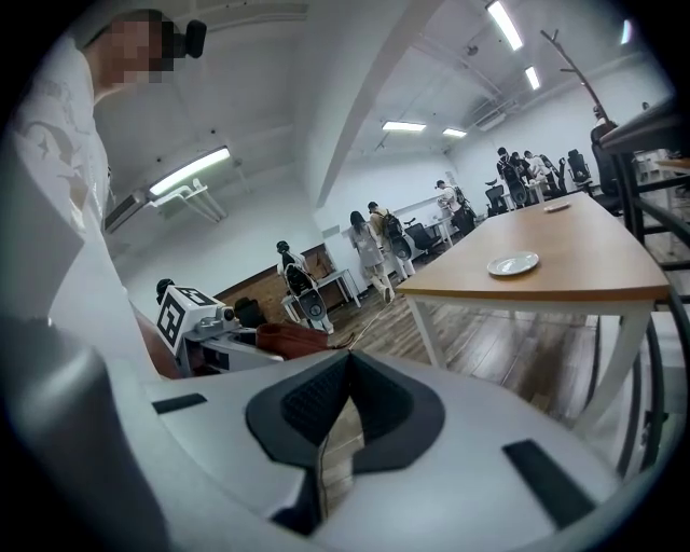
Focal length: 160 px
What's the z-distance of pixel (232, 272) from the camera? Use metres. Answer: Somewhere near 2.561 metres.
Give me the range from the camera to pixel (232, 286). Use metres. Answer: 2.552 metres or so.
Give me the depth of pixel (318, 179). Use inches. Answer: 84.6 inches.
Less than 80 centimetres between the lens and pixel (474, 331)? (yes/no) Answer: no
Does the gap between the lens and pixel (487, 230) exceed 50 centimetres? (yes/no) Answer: yes
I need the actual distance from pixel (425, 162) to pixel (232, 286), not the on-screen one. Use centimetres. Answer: 562.6 centimetres or so.
